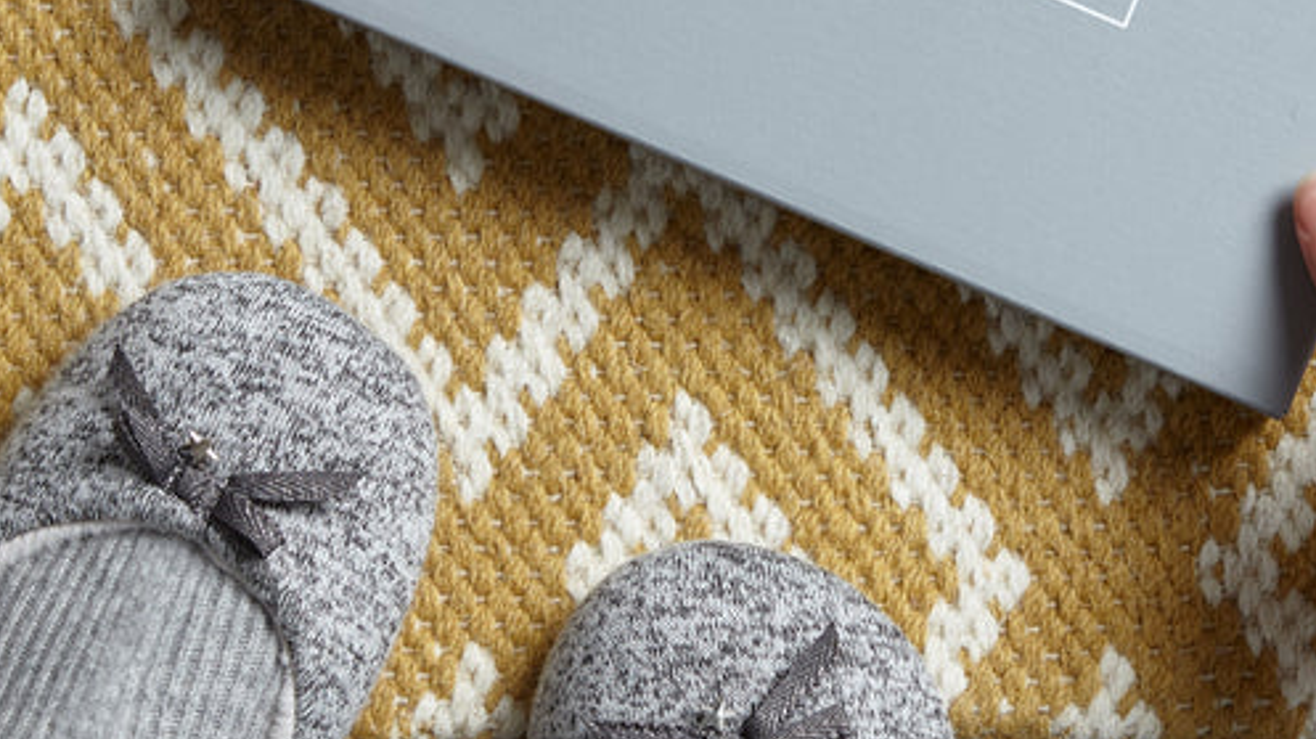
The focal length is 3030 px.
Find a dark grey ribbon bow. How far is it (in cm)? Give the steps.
Location: (205, 475)
Edges: (107, 406), (321, 504)
Size in pixels = √((321 - 107)² + (504 - 406)²) = 235 px
Real size ≈ 5.4 cm
Depth = focal length × real size / size in pixels = 3030 × 5.4 / 235 = 69.6 cm
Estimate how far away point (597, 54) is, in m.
0.662
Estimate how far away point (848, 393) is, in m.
0.712
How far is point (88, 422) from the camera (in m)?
0.697
